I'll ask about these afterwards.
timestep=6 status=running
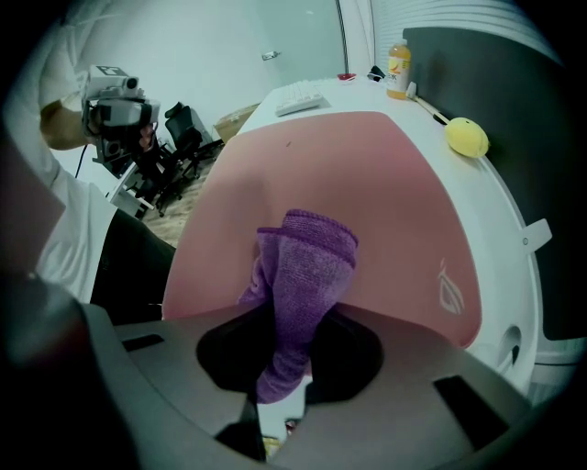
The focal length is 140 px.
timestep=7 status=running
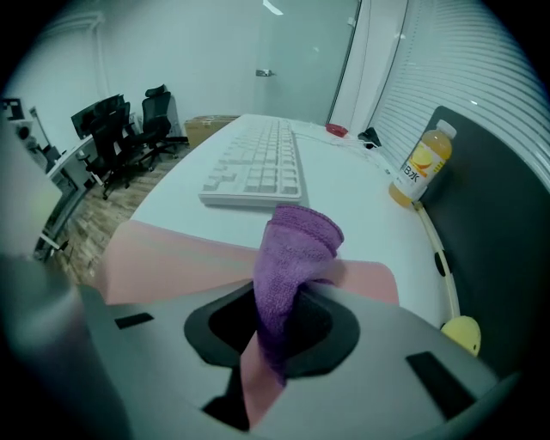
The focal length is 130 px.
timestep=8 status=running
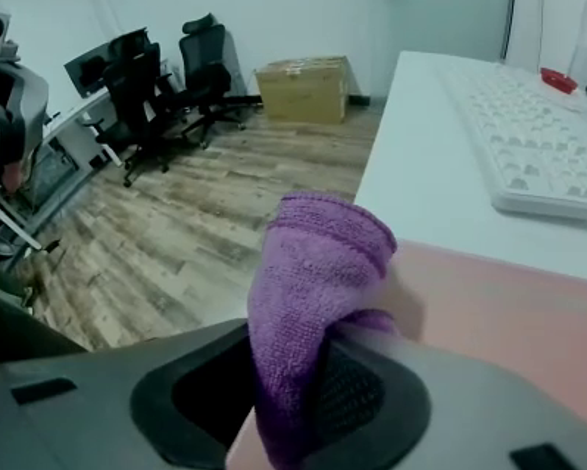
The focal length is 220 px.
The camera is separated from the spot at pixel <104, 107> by 1.618 meters.
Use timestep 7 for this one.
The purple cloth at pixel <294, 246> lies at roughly 0.088 meters from the camera.
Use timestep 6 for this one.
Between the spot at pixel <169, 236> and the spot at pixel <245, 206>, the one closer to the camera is the spot at pixel <245, 206>.
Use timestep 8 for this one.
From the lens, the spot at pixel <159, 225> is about 1.301 meters away.
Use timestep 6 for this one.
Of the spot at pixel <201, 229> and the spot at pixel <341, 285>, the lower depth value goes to the spot at pixel <341, 285>.
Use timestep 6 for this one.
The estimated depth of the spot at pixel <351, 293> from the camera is 0.113 meters.
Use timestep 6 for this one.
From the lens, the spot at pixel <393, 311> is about 0.097 meters away.
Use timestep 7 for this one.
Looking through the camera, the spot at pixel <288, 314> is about 0.080 meters away.
